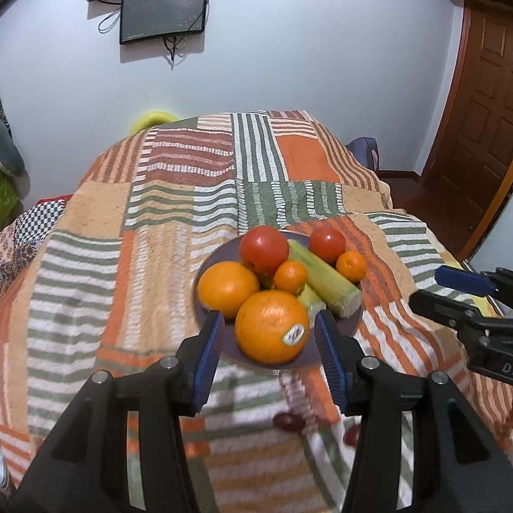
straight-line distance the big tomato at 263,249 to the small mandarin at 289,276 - 1.4 inches
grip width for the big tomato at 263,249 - 1.8 inches
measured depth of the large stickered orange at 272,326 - 7.5 inches
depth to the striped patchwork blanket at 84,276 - 10.0 inches
